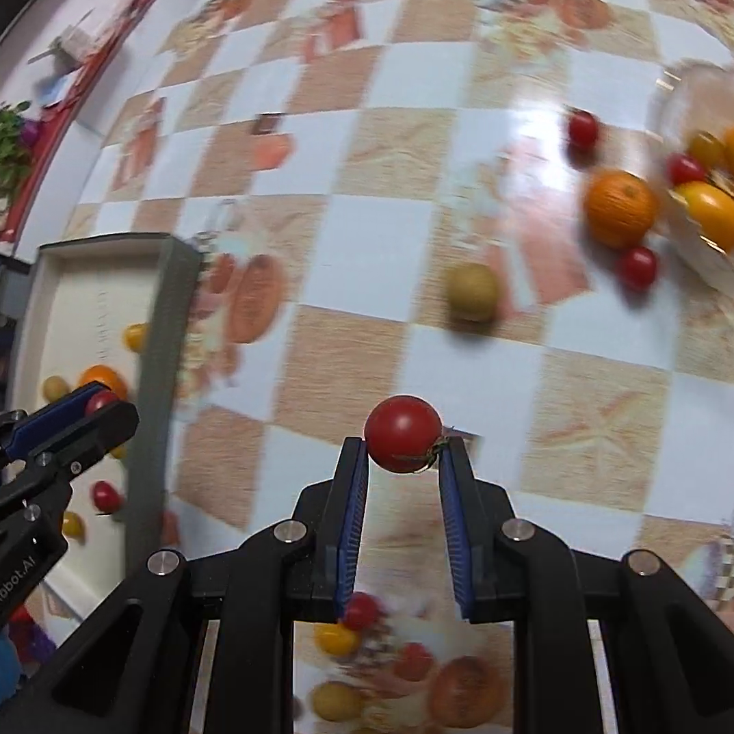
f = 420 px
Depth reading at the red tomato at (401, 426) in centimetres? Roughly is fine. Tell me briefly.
The red tomato at (401, 426) sits about 12 cm away.
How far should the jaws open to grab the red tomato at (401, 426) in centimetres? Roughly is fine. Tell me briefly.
The red tomato at (401, 426): about 2 cm.
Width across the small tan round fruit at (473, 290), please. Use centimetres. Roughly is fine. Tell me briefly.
The small tan round fruit at (473, 290): about 2 cm.
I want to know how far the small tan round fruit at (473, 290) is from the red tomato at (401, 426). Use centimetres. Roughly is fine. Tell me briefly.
Roughly 8 cm.
